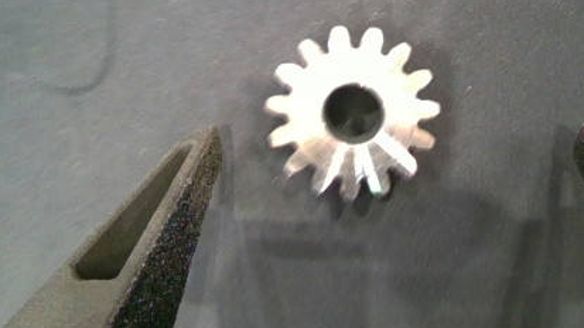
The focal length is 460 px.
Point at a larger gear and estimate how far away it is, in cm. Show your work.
Pixel: (354, 110)
Opposite edges: (342, 28), (361, 181)
Apparent size = sqrt((361 - 342)**2 + (181 - 28)**2) = 154 px
True size ~ 3.8 cm
Distance = focal length * true size / apparent size = 460 * 3.8 / 154 = 11.4 cm
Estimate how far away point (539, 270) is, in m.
0.145
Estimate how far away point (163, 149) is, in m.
0.138
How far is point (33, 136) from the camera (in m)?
0.138
